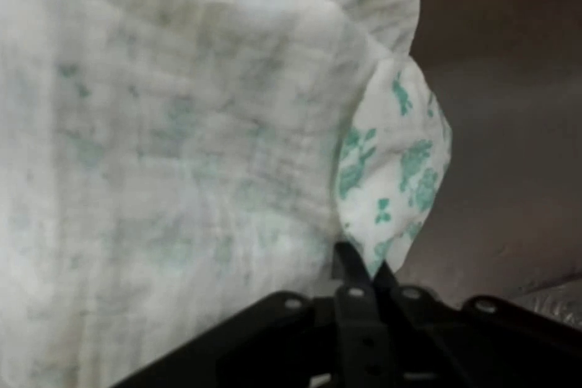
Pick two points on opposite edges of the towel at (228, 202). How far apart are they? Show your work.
Real size ≈ 14.7 cm
Edges: (8, 202), (432, 202)
Size in the image = 432 − 8 = 424 px
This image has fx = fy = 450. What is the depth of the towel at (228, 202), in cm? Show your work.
Depth = focal length × real size / size in the image = 450 × 14.7 / 424 = 15.6 cm
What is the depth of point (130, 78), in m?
0.149
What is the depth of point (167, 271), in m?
0.175
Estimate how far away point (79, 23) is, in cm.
13.8
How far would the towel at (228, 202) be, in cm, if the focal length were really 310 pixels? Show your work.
Depth = focal length × real size / size in the image = 310 × 14.7 / 424 = 10.7 cm
